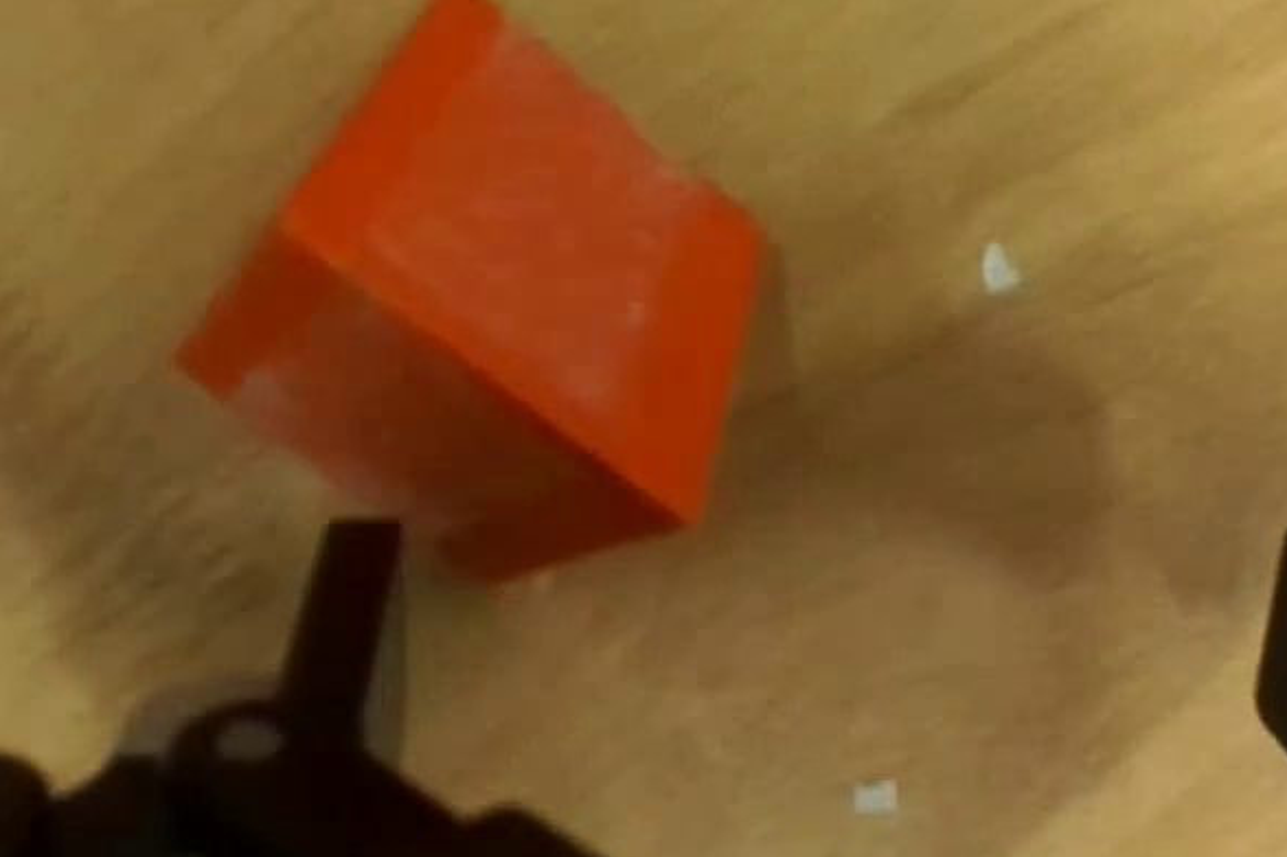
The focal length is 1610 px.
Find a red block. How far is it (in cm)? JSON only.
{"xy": [474, 329], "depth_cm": 12.9}
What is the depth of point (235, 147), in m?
0.155
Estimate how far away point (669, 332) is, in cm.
14.2
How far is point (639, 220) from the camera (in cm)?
14.7
